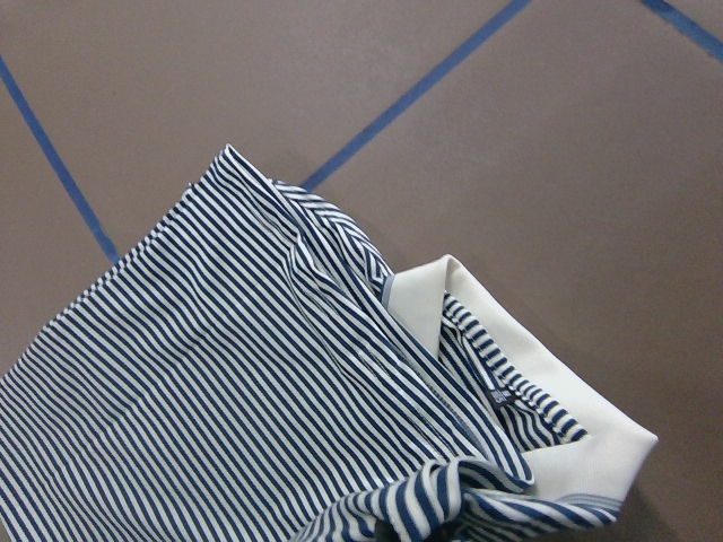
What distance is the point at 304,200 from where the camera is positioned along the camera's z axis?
35.3 cm

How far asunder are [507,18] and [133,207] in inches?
12.04

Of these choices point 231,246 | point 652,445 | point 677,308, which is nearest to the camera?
point 652,445

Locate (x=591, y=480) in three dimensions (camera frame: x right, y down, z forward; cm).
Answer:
(11.0, 10.2, 25.2)

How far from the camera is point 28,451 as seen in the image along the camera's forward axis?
368 mm

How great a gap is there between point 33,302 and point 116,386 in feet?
0.377

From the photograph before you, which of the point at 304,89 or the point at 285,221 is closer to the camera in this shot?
the point at 285,221

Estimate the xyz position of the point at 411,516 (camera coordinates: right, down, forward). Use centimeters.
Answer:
(2.3, 11.4, 24.1)

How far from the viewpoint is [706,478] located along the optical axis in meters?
0.269

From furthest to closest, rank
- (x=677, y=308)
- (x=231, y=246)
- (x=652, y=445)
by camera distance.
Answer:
(x=231, y=246) > (x=677, y=308) > (x=652, y=445)

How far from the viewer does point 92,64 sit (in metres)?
0.449

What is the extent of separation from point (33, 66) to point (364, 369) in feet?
1.362

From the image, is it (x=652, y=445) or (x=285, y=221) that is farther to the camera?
(x=285, y=221)

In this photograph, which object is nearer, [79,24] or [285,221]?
[285,221]

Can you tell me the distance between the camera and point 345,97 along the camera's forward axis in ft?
1.238

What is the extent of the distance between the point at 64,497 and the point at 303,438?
0.177m

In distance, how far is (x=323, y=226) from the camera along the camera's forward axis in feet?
1.111

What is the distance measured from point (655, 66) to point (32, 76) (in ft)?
1.641

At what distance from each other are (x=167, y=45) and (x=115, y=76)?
0.052 metres

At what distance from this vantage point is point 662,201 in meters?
0.306

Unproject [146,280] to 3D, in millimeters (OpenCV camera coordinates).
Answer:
(-149, 8, 360)

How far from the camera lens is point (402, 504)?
247 millimetres

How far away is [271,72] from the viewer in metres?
0.400
